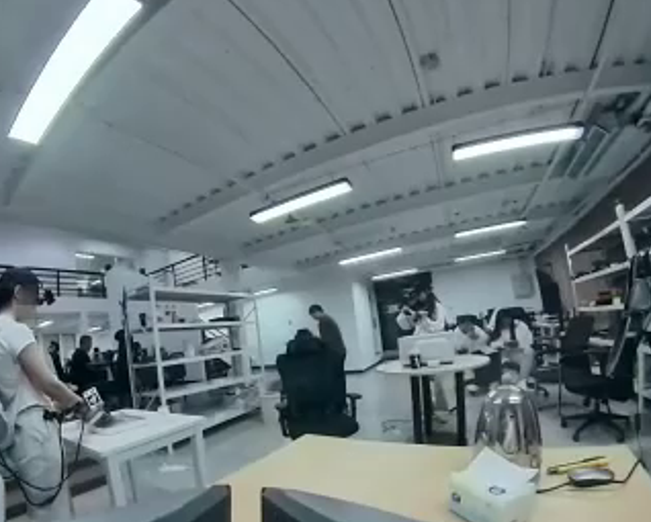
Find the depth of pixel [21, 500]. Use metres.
1.059 m from the camera.
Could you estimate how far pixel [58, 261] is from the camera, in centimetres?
Its depth is about 616.1 cm.
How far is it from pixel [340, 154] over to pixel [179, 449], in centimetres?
That's roughly 344.9 cm.
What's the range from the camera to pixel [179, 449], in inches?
About 105.4 in from the camera.
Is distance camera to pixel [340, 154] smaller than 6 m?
Yes.
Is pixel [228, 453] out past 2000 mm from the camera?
Yes.
